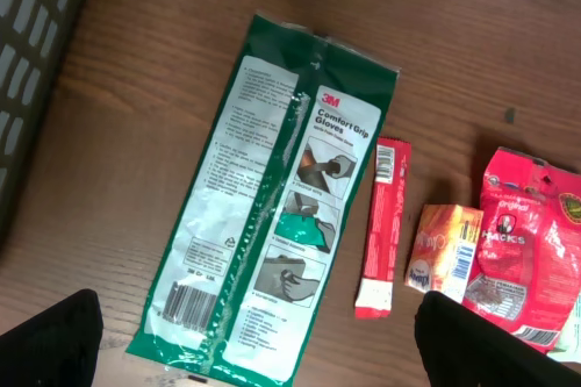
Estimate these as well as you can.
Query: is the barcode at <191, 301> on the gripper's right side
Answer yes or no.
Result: No.
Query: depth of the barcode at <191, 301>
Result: Around 300 millimeters.
